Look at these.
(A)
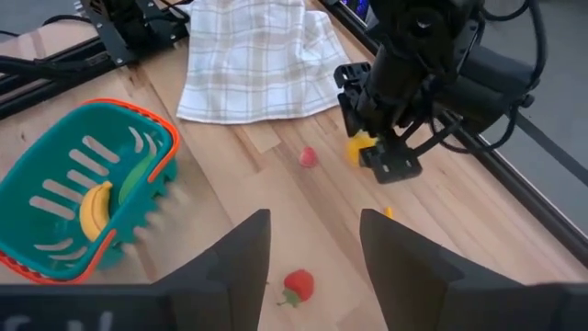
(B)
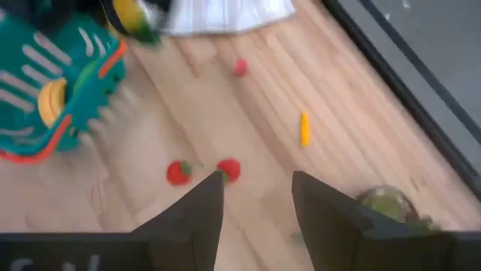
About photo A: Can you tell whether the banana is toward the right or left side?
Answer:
Left.
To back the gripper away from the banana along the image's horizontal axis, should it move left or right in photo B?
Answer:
Right.
